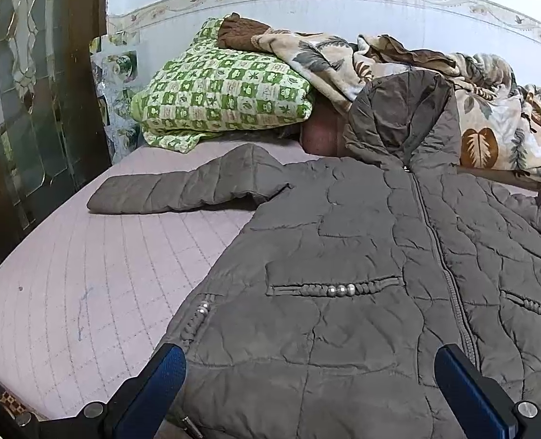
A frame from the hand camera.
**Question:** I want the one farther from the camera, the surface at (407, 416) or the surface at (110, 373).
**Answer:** Comparing how far the surface at (407, 416) and the surface at (110, 373) are from the camera, the farther is the surface at (110, 373).

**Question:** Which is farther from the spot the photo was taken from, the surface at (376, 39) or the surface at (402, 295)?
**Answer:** Comparing the surface at (376, 39) with the surface at (402, 295), the object at greater depth is the surface at (376, 39).

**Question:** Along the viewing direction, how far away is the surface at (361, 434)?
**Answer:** The surface at (361, 434) has a depth from the camera of 147 mm.

